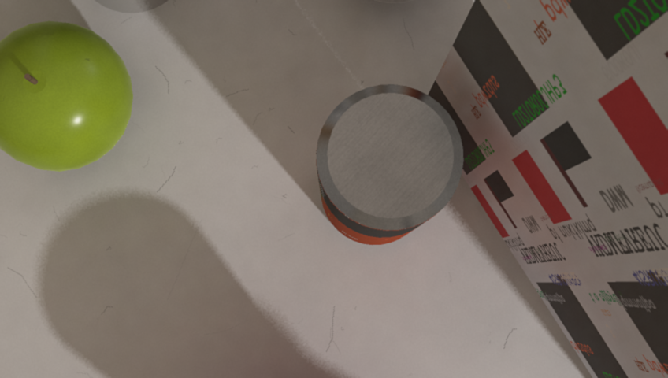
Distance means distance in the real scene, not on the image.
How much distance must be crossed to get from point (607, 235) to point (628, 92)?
0.292 ft

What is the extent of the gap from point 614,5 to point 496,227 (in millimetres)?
264

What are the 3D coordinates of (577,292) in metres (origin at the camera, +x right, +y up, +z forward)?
(0.100, -0.043, 0.379)

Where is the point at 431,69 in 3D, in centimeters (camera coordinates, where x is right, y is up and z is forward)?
(4.9, 6.0, 46.8)

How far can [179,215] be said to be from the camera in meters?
0.46

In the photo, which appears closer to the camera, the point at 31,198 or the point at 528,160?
the point at 528,160

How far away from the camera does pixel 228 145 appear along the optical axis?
1.523ft

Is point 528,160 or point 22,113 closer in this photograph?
point 528,160

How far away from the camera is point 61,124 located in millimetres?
405

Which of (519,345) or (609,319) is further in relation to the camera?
(519,345)

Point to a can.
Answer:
(387, 163)

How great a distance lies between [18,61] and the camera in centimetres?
40.4

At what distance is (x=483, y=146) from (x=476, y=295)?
100mm

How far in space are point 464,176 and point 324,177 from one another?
0.15 m

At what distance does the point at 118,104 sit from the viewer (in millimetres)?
421

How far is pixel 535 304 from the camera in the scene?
1.496 ft

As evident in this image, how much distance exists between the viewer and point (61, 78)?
40.3 cm

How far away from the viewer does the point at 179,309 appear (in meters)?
0.46
